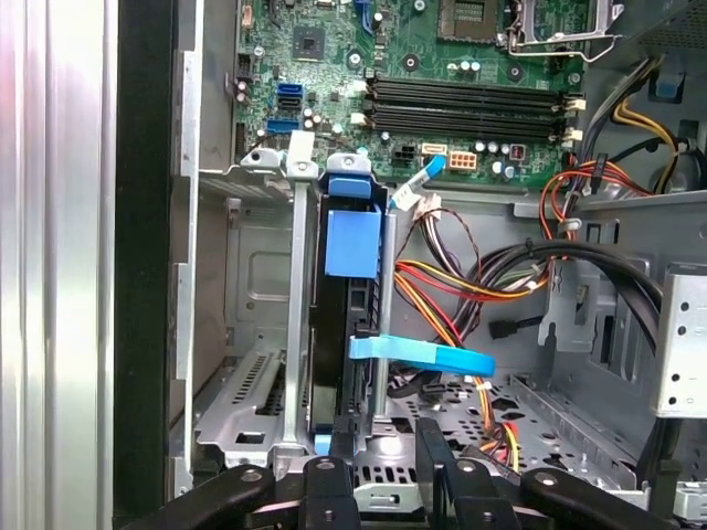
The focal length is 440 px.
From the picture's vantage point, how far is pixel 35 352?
12.96 inches

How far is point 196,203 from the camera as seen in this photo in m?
0.162

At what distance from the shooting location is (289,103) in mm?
298

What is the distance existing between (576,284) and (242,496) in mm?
253

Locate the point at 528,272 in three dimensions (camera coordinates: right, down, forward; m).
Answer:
(0.124, 0.001, 0.309)

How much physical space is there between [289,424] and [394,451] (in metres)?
0.058

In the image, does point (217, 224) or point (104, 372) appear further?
point (104, 372)

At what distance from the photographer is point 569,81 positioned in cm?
31.0

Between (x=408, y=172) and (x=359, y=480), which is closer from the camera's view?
(x=359, y=480)

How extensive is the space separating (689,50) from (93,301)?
17.98 inches

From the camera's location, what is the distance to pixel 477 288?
25.9cm

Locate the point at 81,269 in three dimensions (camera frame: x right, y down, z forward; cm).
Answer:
(-20.5, -0.1, 32.6)

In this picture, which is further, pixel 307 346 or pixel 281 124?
pixel 281 124

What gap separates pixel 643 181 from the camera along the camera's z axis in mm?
333

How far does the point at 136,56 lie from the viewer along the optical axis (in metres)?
0.148

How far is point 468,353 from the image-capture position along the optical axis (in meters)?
0.174

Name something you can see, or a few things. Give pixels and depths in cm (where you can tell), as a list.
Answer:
- flat blue cable [425,356]
- grey metal guide walls [296,320]: 17.9 cm
- motherboard [442,45]: 30.6 cm

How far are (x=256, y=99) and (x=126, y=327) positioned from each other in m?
0.202
